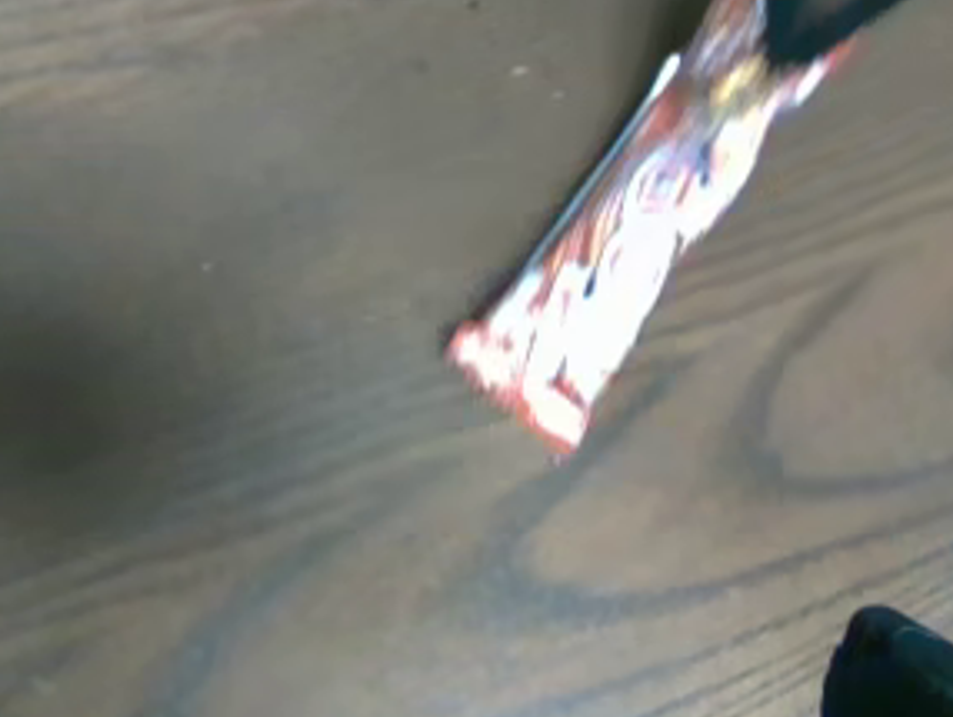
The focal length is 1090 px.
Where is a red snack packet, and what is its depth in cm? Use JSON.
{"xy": [544, 348], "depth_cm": 36.5}
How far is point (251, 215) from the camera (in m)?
0.38
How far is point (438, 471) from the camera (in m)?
0.35
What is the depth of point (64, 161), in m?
0.38
